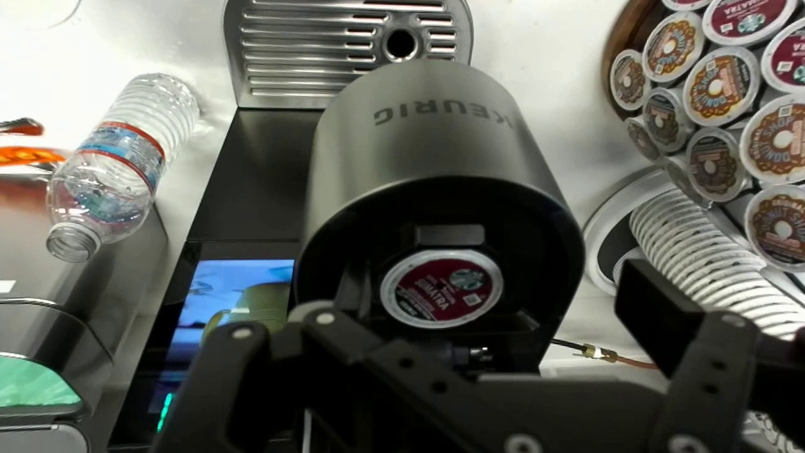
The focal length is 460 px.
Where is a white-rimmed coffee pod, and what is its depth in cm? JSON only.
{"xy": [442, 288], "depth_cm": 19.2}
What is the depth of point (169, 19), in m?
0.380
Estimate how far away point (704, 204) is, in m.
0.355
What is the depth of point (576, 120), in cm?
48.1
